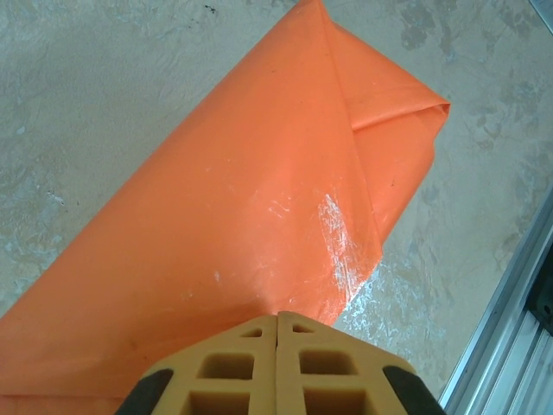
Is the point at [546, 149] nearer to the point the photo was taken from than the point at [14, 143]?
Nope
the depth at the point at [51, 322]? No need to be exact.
0.08m
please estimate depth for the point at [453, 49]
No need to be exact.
0.36m
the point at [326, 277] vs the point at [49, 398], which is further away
The point at [326, 277]
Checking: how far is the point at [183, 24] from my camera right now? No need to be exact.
0.25m
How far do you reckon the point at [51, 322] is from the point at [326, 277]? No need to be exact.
0.07m
